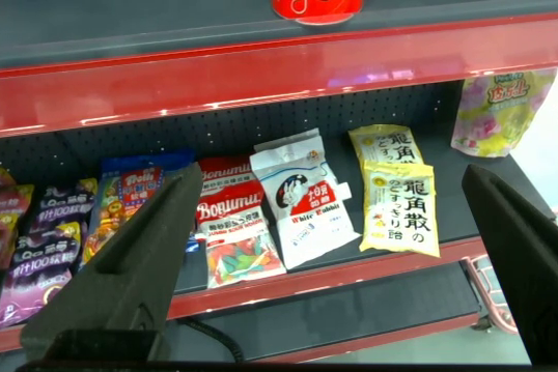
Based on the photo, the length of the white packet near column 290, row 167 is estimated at 20.7 centimeters.
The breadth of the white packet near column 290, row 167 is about 12.1 centimeters.
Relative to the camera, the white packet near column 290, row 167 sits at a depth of 62.5 centimeters.
